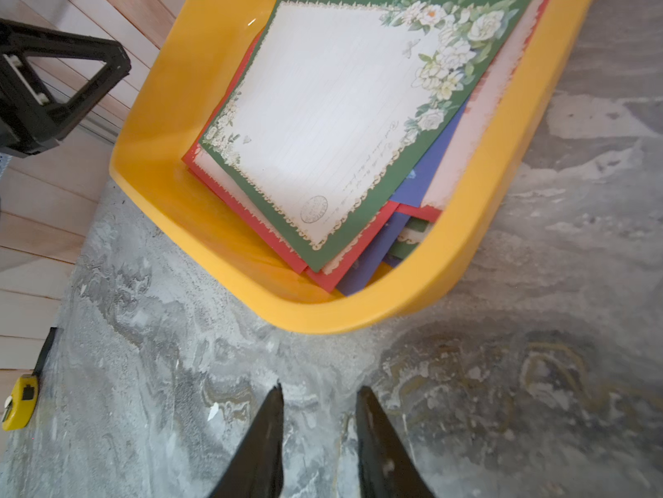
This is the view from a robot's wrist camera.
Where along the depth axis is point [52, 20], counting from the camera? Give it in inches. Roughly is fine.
15 in

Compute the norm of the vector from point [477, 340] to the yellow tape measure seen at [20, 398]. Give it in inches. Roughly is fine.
23 in

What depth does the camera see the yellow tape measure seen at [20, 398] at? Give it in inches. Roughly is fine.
15 in

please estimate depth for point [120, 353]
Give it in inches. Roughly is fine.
11 in

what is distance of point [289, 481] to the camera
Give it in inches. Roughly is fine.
6 in

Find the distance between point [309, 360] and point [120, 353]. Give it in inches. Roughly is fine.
10 in

